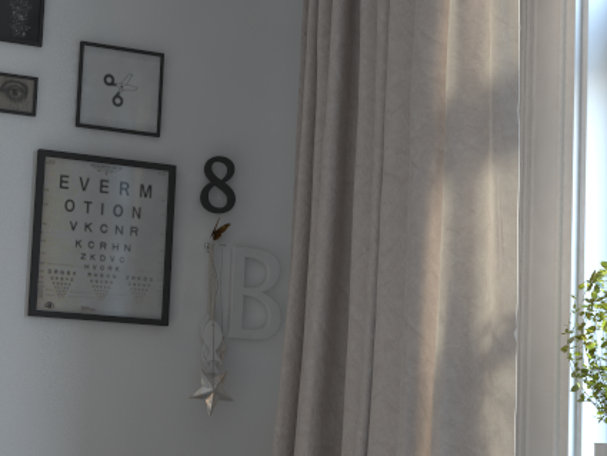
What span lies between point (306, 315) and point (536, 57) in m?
0.78

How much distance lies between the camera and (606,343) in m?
2.44

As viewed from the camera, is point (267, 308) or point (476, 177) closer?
point (476, 177)

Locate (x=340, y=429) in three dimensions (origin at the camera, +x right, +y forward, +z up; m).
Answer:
(0.08, 2.86, -0.45)

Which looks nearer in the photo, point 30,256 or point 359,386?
point 359,386

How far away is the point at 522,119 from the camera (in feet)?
8.94

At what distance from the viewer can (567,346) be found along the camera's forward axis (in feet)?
7.83

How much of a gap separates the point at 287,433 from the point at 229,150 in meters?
0.80

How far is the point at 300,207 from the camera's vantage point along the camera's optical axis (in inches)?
121

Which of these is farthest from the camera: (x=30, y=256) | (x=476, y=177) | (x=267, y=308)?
(x=267, y=308)

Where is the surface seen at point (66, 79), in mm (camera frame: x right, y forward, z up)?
(-597, 3170, 375)

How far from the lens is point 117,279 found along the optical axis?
3158 mm

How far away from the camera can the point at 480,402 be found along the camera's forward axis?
241 centimetres

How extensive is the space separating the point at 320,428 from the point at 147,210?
30.1 inches

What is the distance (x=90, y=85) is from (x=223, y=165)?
0.41m

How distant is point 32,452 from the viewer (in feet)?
9.89

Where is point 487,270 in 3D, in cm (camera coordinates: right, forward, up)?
(34, 244, -8)

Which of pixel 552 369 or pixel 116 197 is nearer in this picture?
pixel 552 369

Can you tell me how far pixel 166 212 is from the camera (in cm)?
324

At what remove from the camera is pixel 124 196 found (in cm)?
319

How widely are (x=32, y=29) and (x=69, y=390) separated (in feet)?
2.98

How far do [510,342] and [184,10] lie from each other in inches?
56.3

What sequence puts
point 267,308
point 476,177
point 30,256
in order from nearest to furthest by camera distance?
point 476,177 → point 30,256 → point 267,308
